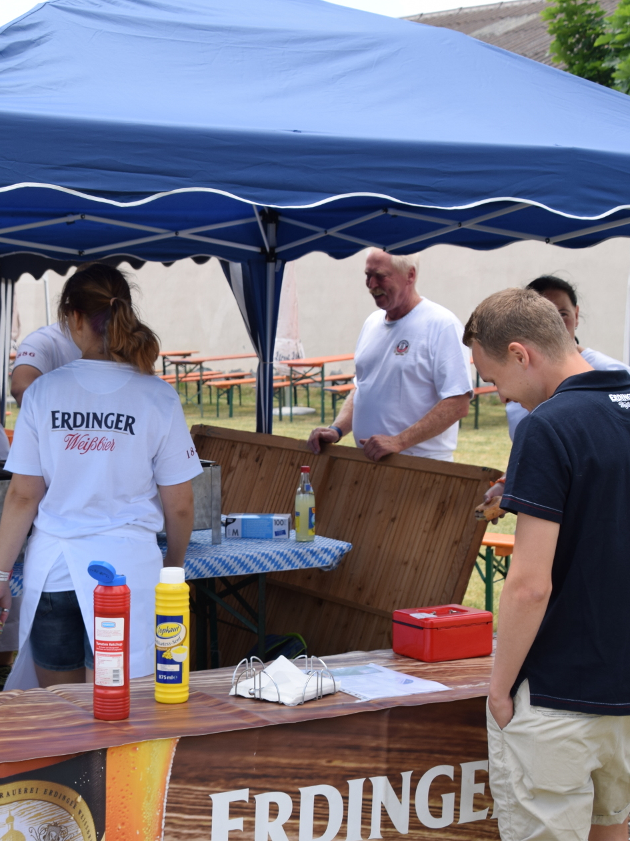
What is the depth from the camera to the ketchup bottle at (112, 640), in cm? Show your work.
Edge pixels: (106, 562), (114, 720)
Physical size across the view ≈ 35.2 cm
Size in pixels = √((114 - 106)² + (720 - 562)²) = 158 px
Focal length ≈ 1030 px
Depth = focal length · physical size / size in pixels = 1030 · 35.2 / 158 = 229.5 cm
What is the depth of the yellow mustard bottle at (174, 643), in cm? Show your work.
Edge pixels: (172, 566), (171, 703)
Physical size across the view ≈ 32.3 cm
Size in pixels = √((172 - 171)² + (703 - 566)²) = 137 px
Depth = focal length · physical size / size in pixels = 1030 · 32.3 / 137 = 242.8 cm
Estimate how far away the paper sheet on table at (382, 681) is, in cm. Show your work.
Edge pixels: (331, 668), (448, 688)
Physical size across the view ≈ 31.3 cm
Size in pixels = √((448 - 331)² + (688 - 668)²) = 119 px
Depth = focal length · physical size / size in pixels = 1030 · 31.3 / 119 = 270.9 cm
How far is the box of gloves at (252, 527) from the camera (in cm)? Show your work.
Edge pixels: (224, 526), (288, 526)
Physical size across the view ≈ 25.4 cm
Size in pixels = 288 - 224 = 64 px
Depth = focal length · physical size / size in pixels = 1030 · 25.4 / 64 = 408.8 cm
